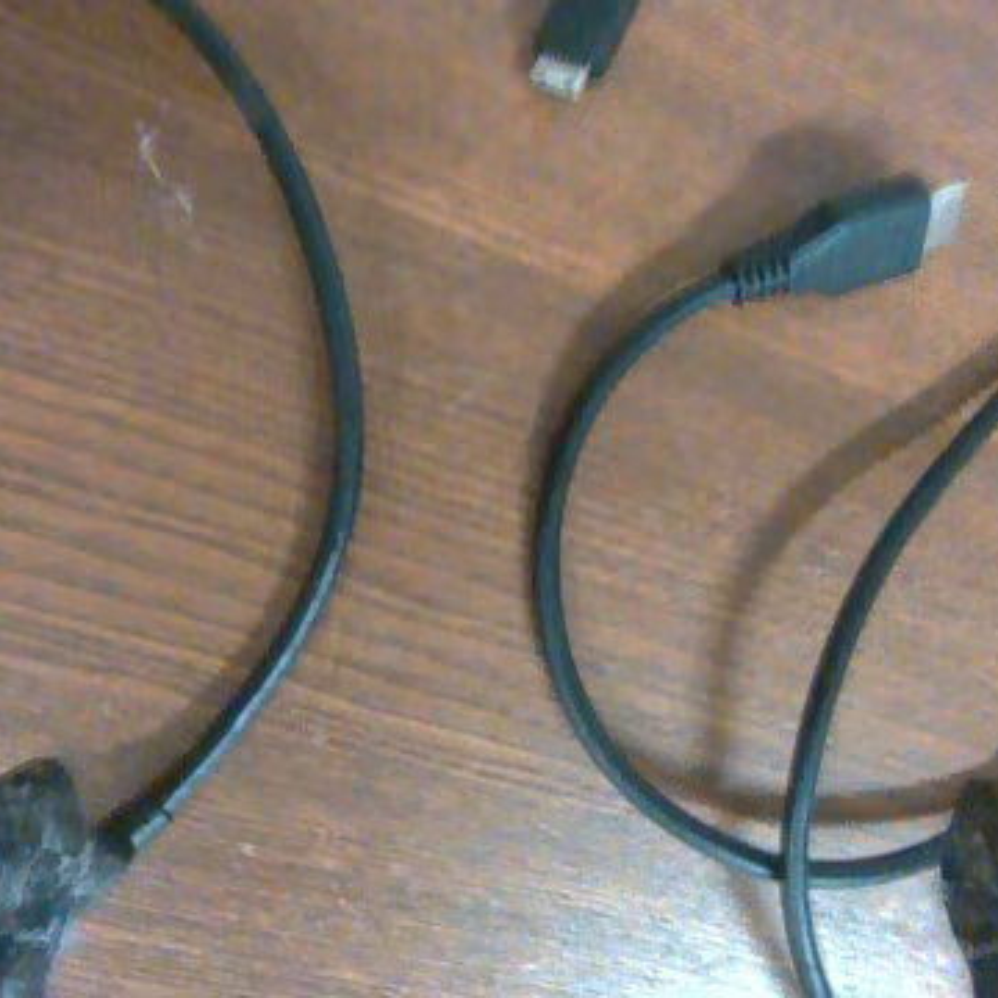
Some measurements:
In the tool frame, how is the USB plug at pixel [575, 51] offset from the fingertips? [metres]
0.01 to the right, 0.07 up, 0.13 forward

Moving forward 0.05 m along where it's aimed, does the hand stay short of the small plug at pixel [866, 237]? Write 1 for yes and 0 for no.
1

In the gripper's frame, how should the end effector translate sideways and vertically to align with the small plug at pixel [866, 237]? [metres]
0.07 to the right, 0.04 up

